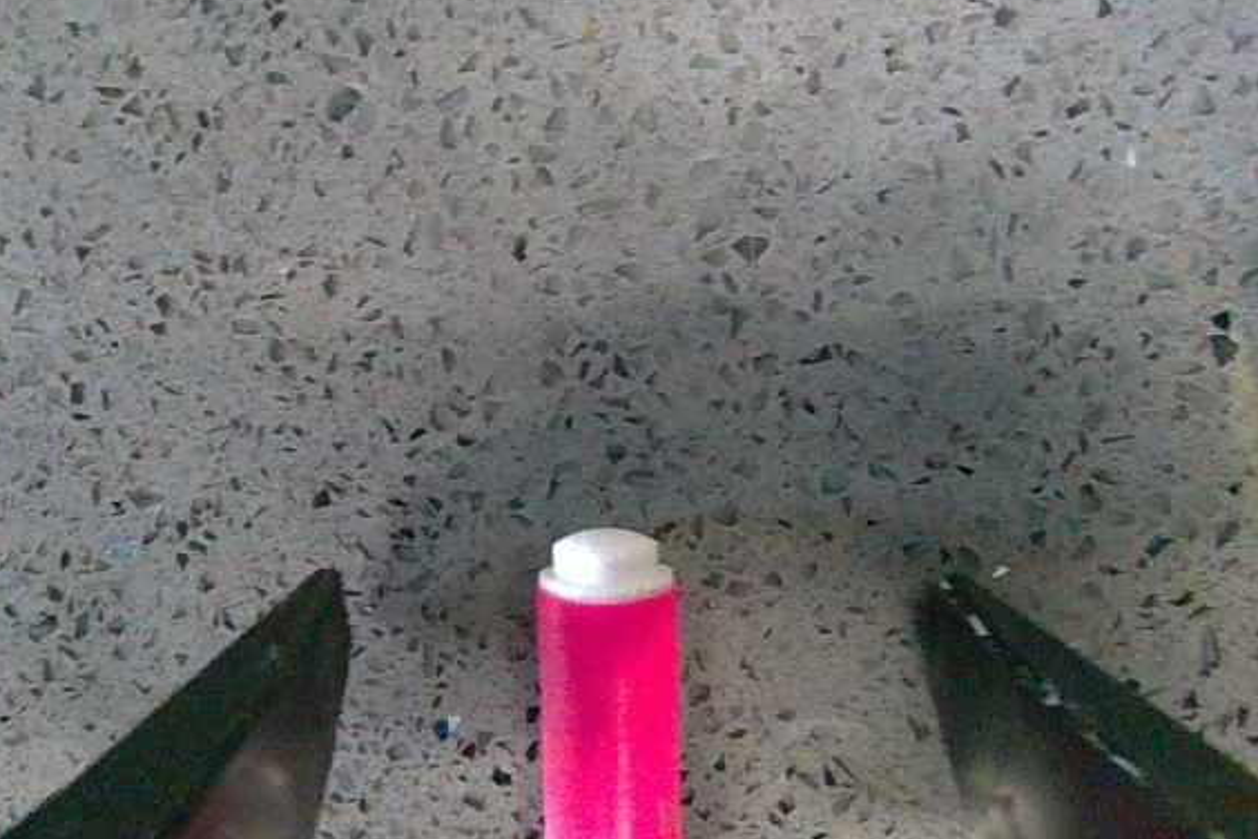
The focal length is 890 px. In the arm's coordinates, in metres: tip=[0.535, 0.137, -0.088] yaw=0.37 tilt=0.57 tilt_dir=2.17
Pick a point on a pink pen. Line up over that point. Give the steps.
Pink pen: at (607, 599)
Where the gripper would land: (617, 603)
Gap right in the picture ≈ 0.000 m
Gap up in the picture ≈ 0.002 m
Picture right, in the arm's axes = (cos(yaw), sin(yaw)) = (cos(0.37), sin(0.37)) = (0.932, 0.362)
Picture up, in the arm's axes = (-sin(yaw), cos(yaw)) = (-0.362, 0.932)
Move = gap right · picture right + gap up · picture up = 0.000 · (0.932, 0.362) + 0.002 · (-0.362, 0.932) = (-0.001, 0.002) m
Target = tip + move = (0.535, 0.137) + (-0.001, 0.002) = (0.534, 0.139) m
Distance to move = √((-0.001)² + 0.002²) = 0.002 m
Already lined up (within 0.02 m)? 0.002 < 0.02, so yes
